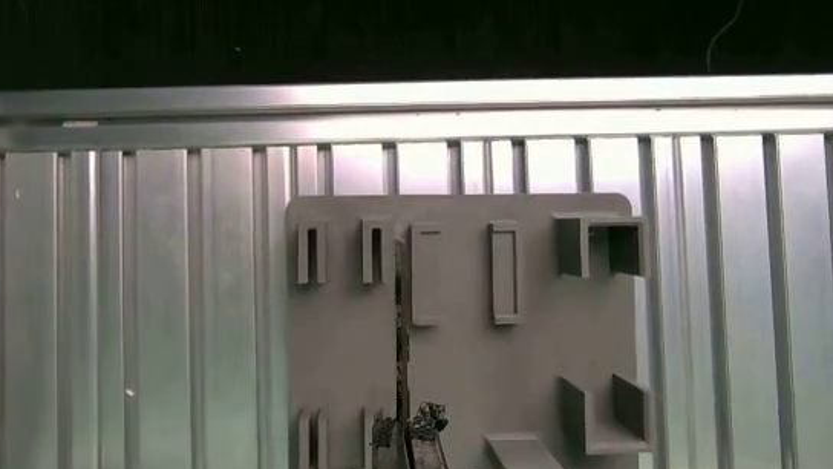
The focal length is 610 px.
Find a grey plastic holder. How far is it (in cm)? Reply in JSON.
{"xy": [522, 344], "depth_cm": 35.9}
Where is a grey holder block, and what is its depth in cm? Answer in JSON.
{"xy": [610, 423], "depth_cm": 34.8}
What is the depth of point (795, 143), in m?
0.378
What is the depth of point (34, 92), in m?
0.367
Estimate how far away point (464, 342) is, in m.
0.359
